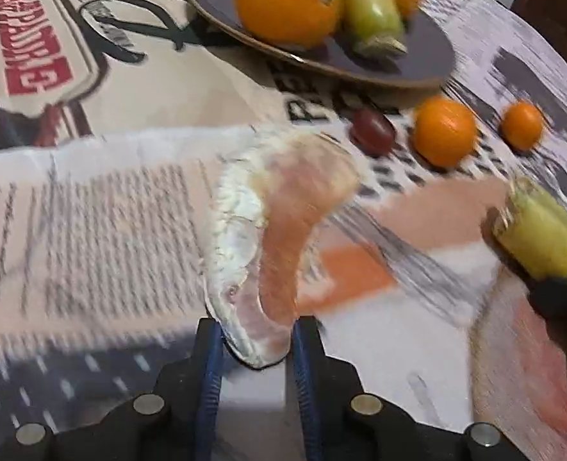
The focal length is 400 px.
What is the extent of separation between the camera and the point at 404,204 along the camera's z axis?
179 mm

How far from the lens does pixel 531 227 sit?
15.1 cm

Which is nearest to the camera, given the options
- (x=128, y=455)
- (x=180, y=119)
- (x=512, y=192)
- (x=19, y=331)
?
(x=128, y=455)

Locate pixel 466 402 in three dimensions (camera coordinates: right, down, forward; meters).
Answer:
(0.070, 0.064, 0.127)

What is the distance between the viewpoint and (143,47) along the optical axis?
200mm

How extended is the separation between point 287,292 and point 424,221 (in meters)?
0.079

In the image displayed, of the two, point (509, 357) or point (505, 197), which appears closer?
point (509, 357)

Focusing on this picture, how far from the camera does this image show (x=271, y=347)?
12.6 cm

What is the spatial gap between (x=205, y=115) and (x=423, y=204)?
0.375 ft

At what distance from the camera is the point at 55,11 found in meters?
0.217

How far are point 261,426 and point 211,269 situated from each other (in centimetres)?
5.3

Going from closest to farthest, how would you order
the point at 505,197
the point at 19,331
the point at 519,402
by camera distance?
the point at 19,331 < the point at 519,402 < the point at 505,197

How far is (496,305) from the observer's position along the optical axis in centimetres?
15.7

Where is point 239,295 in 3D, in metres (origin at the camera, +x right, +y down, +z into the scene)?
(-0.014, 0.021, 0.124)

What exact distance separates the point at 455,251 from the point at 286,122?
10.3cm

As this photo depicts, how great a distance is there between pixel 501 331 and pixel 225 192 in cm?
13.0

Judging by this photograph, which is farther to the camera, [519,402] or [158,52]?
[158,52]

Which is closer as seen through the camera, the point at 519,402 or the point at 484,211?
the point at 519,402

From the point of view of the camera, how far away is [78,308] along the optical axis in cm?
12.1

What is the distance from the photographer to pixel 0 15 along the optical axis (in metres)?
0.202

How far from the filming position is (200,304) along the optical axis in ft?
0.447

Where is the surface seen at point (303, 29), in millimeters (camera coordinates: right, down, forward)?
(11, -101, 181)

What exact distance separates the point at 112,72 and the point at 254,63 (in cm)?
8.0
